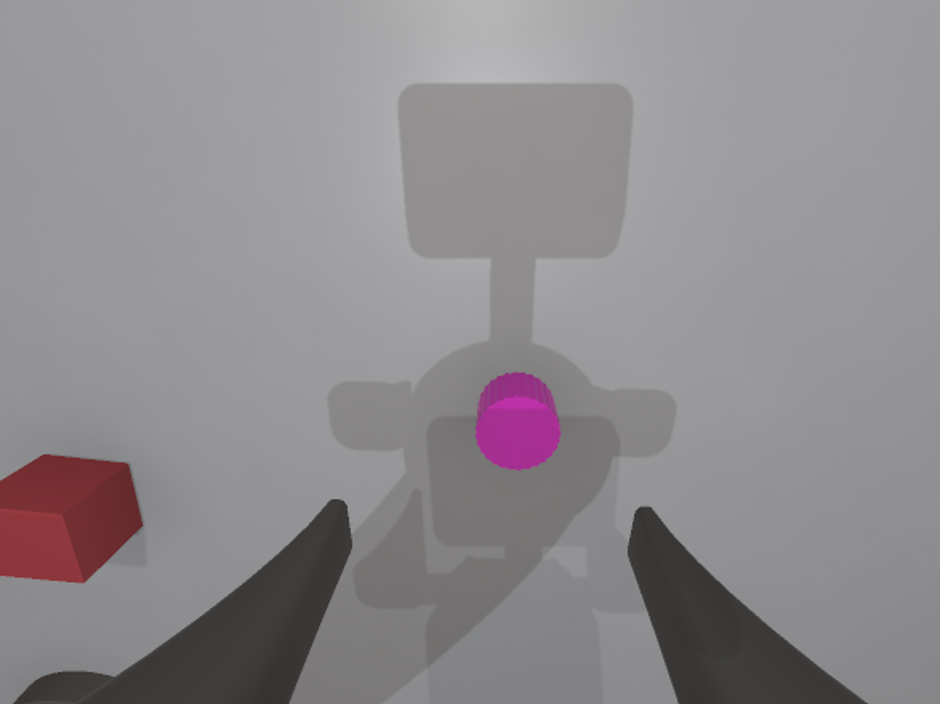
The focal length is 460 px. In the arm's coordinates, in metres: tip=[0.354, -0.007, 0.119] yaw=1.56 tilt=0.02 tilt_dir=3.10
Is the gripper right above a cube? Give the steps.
Cube: pixel (61, 517)
Spot straight below the gripper: (495, 378)
Offset right in the picture ≈ -0.168 m
Offset up in the picture ≈ -0.048 m
Picture right, in the arm's axes = (cos(yaw), sin(yaw)) = (cos(1.56), sin(1.56)) = (0.011, 1.000)
Picture up, in the arm's axes = (-sin(yaw), cos(yaw)) = (-1.000, 0.011)
Move = offset right * picture right + offset up * picture up = -0.168 * (0.011, 1.000) + (-0.048) * (-1.000, 0.011) = (0.046, -0.169) m
Goal = tip + move = (0.354, -0.007) + (0.046, -0.169) = (0.400, -0.176) m
Length of the move = sqrt(0.046^2 + (-0.169)^2) = 0.175 m
Lined up (within 0.02 m)? 0.175 >= 0.02, so no
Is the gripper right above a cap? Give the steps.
Cap: pixel (518, 421)
Spot straight below the gripper: (495, 378)
Offset right in the picture ≈ 0.009 m
Offset up in the picture ≈ -0.007 m
Picture right, in the arm's axes = (cos(yaw), sin(yaw)) = (cos(1.56), sin(1.56)) = (0.011, 1.000)
Picture up, in the arm's axes = (-sin(yaw), cos(yaw)) = (-1.000, 0.011)
Move = offset right * picture right + offset up * picture up = 0.009 * (0.011, 1.000) + (-0.007) * (-1.000, 0.011) = (0.007, 0.009) m
Goal = tip + move = (0.354, -0.007) + (0.007, 0.009) = (0.361, 0.002) m
Length of the move = sqrt(0.007^2 + 0.009^2) = 0.011 m
Lined up (within 0.02 m)? 0.011 < 0.02, so yes
